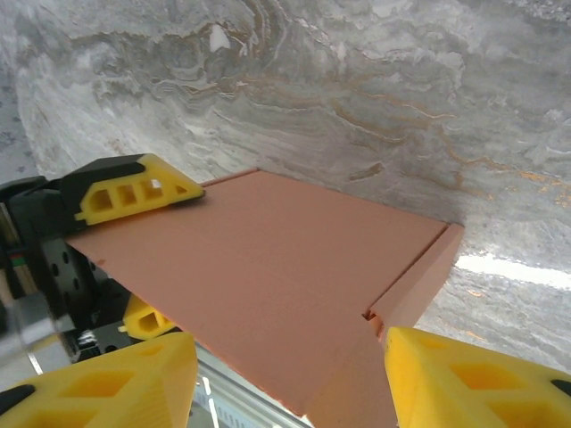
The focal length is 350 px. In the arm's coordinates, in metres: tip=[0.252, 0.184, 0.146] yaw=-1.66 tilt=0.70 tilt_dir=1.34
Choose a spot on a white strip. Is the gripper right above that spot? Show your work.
White strip: pixel (516, 271)
Where the gripper would land: (446, 212)
Error right in the image ≈ 0.037 m
Error up in the image ≈ -0.025 m
Image right, in the arm's axes = (cos(yaw), sin(yaw)) = (cos(-1.66), sin(-1.66)) = (-0.089, -0.996)
Image up, in the arm's axes = (-sin(yaw), cos(yaw)) = (0.996, -0.089)
Move = error right × image right + error up × image up = 0.037 × (-0.089, -0.996) + (-0.025) × (0.996, -0.089) = (-0.028, -0.035) m
Goal = tip + move = (0.252, 0.184) + (-0.028, -0.035) = (0.224, 0.149) m
Length of the move = √((-0.028)² + (-0.035)²) = 0.045 m
Lined up (within 0.02 m)? 0.045 ≥ 0.02, so no
